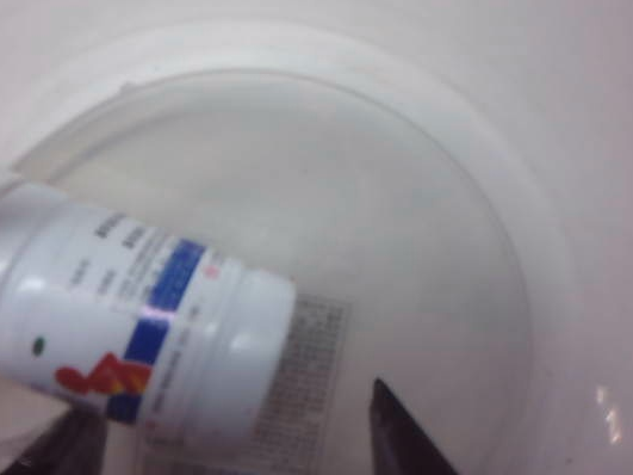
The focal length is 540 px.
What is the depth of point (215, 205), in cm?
11.7
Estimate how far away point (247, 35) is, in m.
0.12
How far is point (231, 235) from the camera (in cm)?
11.8
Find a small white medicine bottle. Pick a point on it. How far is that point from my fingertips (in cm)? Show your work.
Where the fingertips would meet: pixel (236, 407), depth ≈ 9.5 cm
Small white medicine bottle: pixel (101, 320), depth ≈ 8.1 cm
Ahead = object depth − fingertip depth = 8.1 − 9.5 = -1.4 cm
Right of the fingertips ≈ -1.9 cm
Down from the fingertips ≈ -1.9 cm
Total distance = √(ahead² + right² + down²) = √((-1.4)² + (-1.9)² + (-1.9)²) = 3.0 cm
